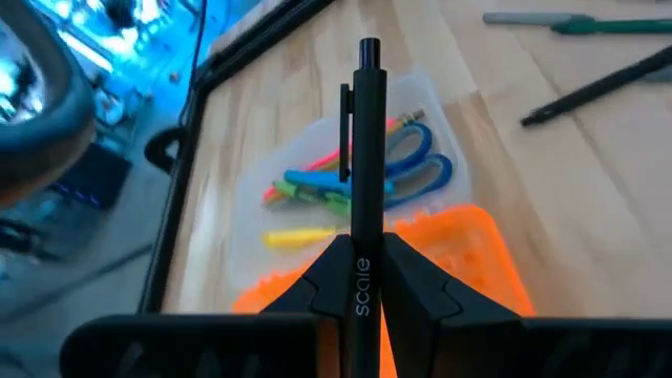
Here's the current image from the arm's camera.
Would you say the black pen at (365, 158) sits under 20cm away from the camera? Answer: yes
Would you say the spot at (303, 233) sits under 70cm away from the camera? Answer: yes
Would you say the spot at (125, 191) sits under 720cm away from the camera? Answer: yes
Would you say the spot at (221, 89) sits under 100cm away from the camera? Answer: yes
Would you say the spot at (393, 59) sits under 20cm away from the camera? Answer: no
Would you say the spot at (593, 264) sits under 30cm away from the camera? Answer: yes
